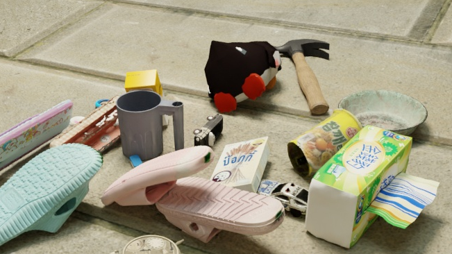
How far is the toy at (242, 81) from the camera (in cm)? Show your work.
Opposite edges: (204, 69), (280, 69)
Physical span ≈ 15.7 cm
Span in the image = 280 − 204 = 76 px
Focal length ≈ 640 px
Distance = focal length × physical span ÷ span in the image = 640 × 15.7 ÷ 76 = 132.2 cm
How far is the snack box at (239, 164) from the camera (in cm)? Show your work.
Opposite edges: (266, 136), (247, 191)
Physical span ≈ 9.8 cm
Span in the image = √((266 − 247)² + (191 − 136)²) = 58 px
Distance = focal length × physical span ÷ span in the image = 640 × 9.8 ÷ 58 = 108.1 cm
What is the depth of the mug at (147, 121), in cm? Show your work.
Opposite edges: (147, 90), (147, 160)
Physical span ≈ 12.8 cm
Span in the image = 160 − 90 = 70 px
Distance = focal length × physical span ÷ span in the image = 640 × 12.8 ÷ 70 = 117.0 cm
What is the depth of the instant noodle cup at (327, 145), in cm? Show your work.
Opposite edges: (293, 168), (351, 113)
Physical span ≈ 13.6 cm
Span in the image = √((351 − 293)² + (168 − 113)²) = 80 px
Distance = focal length × physical span ÷ span in the image = 640 × 13.6 ÷ 80 = 108.8 cm
